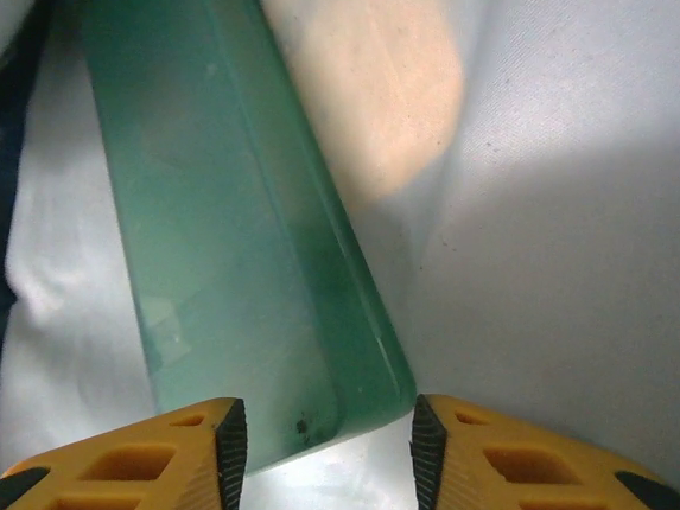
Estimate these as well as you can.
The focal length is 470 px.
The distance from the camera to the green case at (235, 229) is 115 millimetres.
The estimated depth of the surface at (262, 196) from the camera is 110 millimetres.
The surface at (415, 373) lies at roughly 95 millimetres from the camera.
